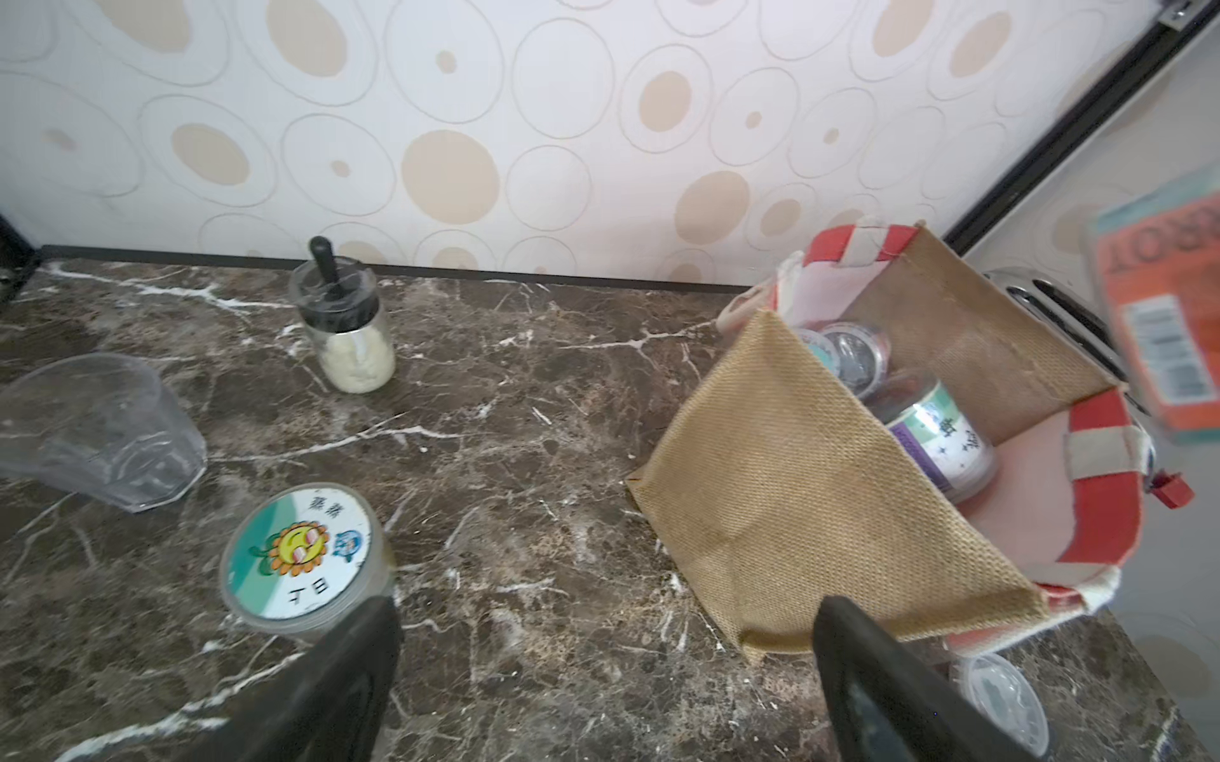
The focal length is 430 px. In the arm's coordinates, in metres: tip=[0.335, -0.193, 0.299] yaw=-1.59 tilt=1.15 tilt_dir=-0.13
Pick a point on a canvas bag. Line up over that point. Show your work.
Canvas bag: at (790, 503)
Spot straight below the gripper: (512, 703)
Gap right in the picture ≈ 0.158 m
Gap up in the picture ≈ 0.095 m
Picture right, in the arm's axes = (cos(yaw), sin(yaw)) = (cos(-1.59), sin(-1.59)) = (-0.019, -1.000)
Picture up, in the arm's axes = (-sin(yaw), cos(yaw)) = (1.000, -0.019)
Move = gap right × picture right + gap up × picture up = 0.158 × (-0.019, -1.000) + 0.095 × (1.000, -0.019) = (0.092, -0.160) m
Goal = tip + move = (0.335, -0.193) + (0.092, -0.160) = (0.427, -0.353) m
Distance to move = √(0.092² + (-0.160)²) = 0.185 m
Lined up before the move (within 0.02 m)? 0.185 ≥ 0.02, so no
